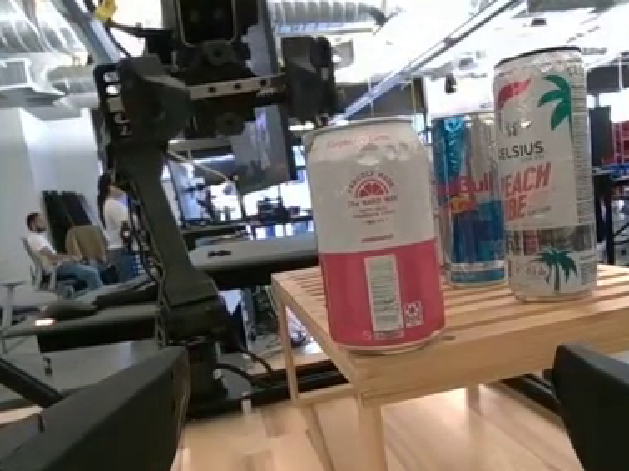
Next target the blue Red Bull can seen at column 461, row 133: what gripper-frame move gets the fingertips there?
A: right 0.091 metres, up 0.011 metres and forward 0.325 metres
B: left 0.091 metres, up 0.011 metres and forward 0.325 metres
A
